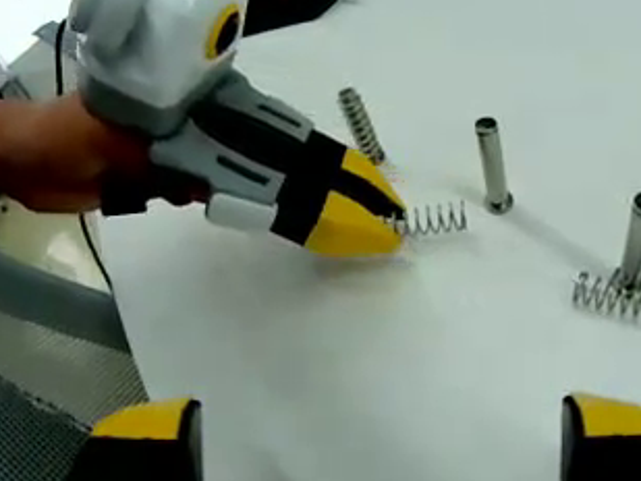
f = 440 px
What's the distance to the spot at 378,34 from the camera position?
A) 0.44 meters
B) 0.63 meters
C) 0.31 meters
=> A
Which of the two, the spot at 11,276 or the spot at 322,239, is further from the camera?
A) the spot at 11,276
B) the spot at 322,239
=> A
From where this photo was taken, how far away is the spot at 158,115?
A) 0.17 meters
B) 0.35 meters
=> A
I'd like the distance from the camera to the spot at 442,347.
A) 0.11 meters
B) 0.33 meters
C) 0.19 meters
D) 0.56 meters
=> C
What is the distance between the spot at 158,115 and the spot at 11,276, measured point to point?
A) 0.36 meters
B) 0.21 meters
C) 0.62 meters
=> B
